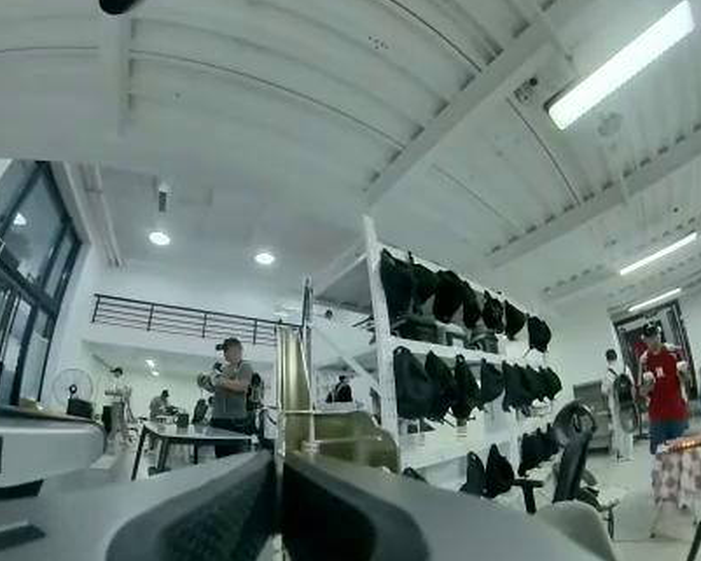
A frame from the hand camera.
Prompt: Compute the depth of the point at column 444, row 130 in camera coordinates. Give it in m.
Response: 1.727 m.

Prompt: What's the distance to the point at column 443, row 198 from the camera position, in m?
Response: 2.551 m.

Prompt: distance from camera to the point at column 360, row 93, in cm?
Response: 161.3 cm.

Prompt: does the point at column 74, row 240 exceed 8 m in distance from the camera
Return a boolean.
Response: False

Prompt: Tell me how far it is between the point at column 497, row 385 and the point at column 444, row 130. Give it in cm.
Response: 156.7 cm.

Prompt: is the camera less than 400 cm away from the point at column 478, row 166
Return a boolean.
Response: True

